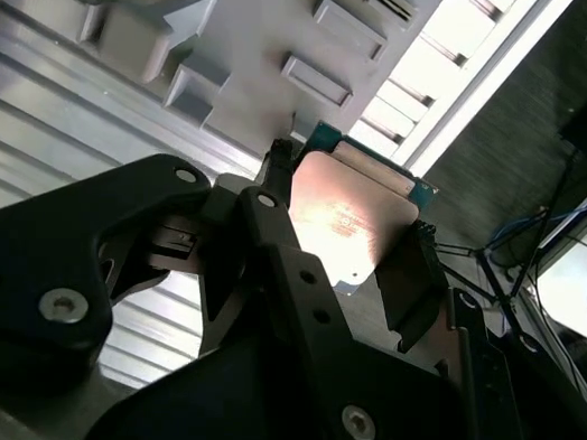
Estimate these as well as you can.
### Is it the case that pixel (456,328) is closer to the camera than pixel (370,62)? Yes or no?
yes

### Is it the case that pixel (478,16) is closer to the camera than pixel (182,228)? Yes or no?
no

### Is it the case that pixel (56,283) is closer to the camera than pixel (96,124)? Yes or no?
yes

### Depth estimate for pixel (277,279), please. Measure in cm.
I'd say 8.3 cm.

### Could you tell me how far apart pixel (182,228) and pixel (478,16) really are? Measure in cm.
It comes to 32.6 cm.

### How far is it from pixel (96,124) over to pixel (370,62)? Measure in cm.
I'd say 24.1 cm.

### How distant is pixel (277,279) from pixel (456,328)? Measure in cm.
roughly 4.6 cm

